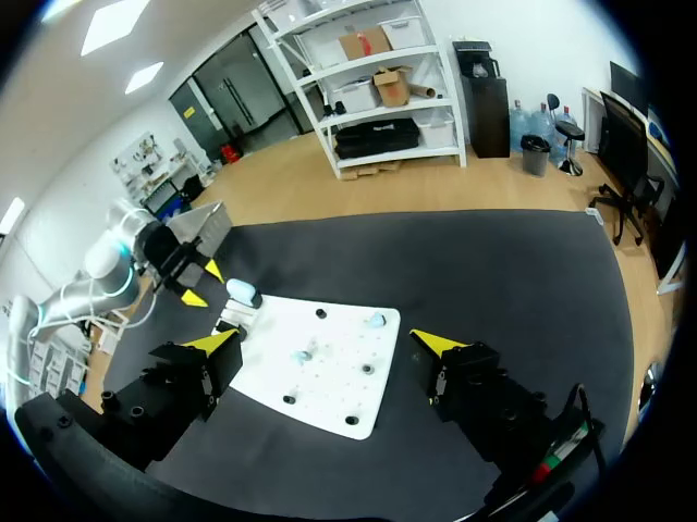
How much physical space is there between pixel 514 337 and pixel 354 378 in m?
0.19

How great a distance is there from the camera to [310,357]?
0.869ft

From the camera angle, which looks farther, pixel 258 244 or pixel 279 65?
pixel 279 65

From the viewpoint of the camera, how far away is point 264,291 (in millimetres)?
381

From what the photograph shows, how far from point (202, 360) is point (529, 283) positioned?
1.100ft

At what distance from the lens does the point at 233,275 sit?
0.45 metres

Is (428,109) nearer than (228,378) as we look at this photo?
No

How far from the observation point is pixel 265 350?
0.969 ft

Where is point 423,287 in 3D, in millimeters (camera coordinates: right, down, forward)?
(115, 43, 281)

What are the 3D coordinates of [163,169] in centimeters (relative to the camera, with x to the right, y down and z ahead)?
(-359.7, -180.5, 366.0)

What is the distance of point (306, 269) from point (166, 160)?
528.2cm

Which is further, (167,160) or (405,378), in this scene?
(167,160)

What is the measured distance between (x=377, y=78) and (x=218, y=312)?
1.60 metres

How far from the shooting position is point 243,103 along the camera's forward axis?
344.4cm

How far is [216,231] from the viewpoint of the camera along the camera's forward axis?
54.4cm

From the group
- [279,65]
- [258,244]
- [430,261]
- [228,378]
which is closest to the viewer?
[228,378]

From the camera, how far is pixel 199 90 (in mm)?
3288

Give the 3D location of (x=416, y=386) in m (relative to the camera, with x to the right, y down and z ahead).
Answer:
(0.088, 0.141, 0.205)

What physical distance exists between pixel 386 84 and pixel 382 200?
0.88 metres

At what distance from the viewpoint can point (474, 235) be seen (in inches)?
11.75

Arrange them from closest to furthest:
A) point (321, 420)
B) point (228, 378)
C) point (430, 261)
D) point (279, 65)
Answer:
point (228, 378)
point (321, 420)
point (430, 261)
point (279, 65)

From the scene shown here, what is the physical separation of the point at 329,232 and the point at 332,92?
2.02 m

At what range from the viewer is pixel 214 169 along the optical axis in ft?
14.74
